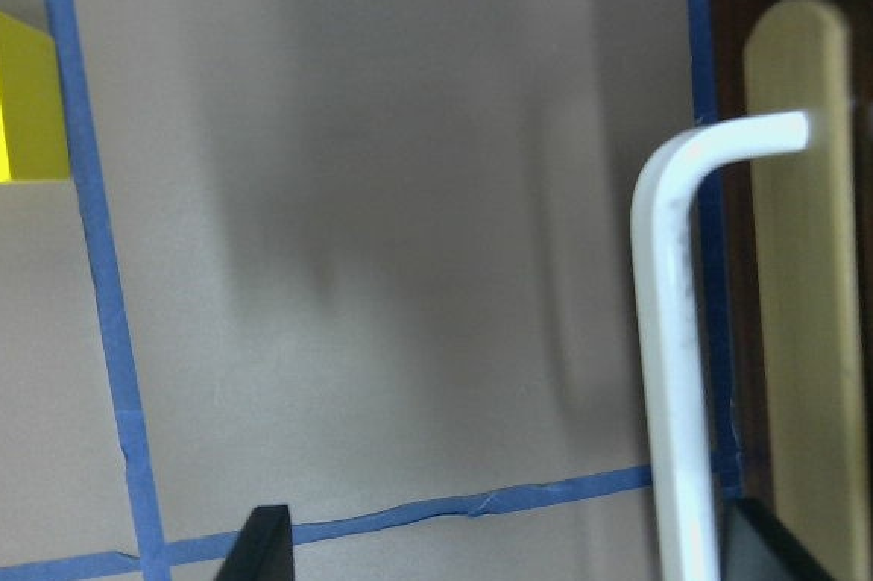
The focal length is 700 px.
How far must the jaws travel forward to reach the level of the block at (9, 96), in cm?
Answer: I'd say 6.3 centimetres.
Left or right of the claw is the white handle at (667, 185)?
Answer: I'm going with right.
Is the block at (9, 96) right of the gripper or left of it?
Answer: Left, no doubt.
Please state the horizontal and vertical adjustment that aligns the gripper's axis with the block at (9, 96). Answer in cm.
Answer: Move 14.6 centimetres left and 10.2 centimetres up.
